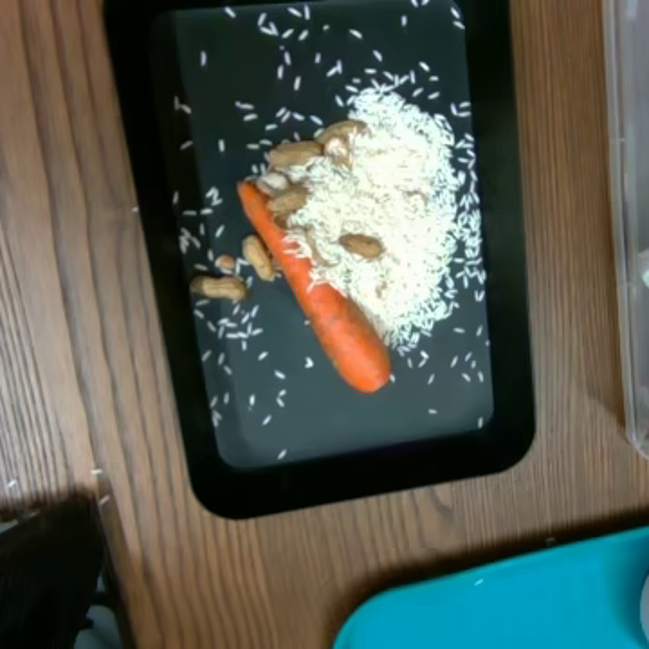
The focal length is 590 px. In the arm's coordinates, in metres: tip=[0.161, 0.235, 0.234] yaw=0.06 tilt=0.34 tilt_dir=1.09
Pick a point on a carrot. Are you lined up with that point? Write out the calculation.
Carrot: at (352, 345)
Going straight down, the gripper lands at: (302, 317)
Offset right in the picture ≈ 0.025 m
Offset up in the picture ≈ -0.012 m
Picture right, in the arm's axes = (cos(yaw), sin(yaw)) = (cos(0.06), sin(0.06)) = (0.998, 0.060)
Picture up, in the arm's axes = (-sin(yaw), cos(yaw)) = (-0.060, 0.998)
Move = offset right * picture right + offset up * picture up = 0.025 * (0.998, 0.060) + (-0.012) * (-0.060, 0.998) = (0.026, -0.010) m
New position = tip + move = (0.161, 0.235) + (0.026, -0.010) = (0.187, 0.225) m
Distance to move = sqrt(0.026^2 + (-0.010)^2) = 0.028 m
Lined up (within 0.02 m)? 0.028 >= 0.02, so no
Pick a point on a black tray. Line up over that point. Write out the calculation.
Black tray: at (348, 444)
Going straight down, the gripper lands at: (302, 317)
Offset right in the picture ≈ 0.027 m
Offset up in the picture ≈ -0.077 m
Picture right, in the arm's axes = (cos(yaw), sin(yaw)) = (cos(0.06), sin(0.06)) = (0.998, 0.060)
Picture up, in the arm's axes = (-sin(yaw), cos(yaw)) = (-0.060, 0.998)
Move = offset right * picture right + offset up * picture up = 0.027 * (0.998, 0.060) + (-0.077) * (-0.060, 0.998) = (0.032, -0.075) m
New position = tip + move = (0.161, 0.235) + (0.032, -0.075) = (0.193, 0.160) m
Distance to move = sqrt(0.032^2 + (-0.075)^2) = 0.082 m
Already lined up (within 0.02 m)? 0.082 >= 0.02, so no
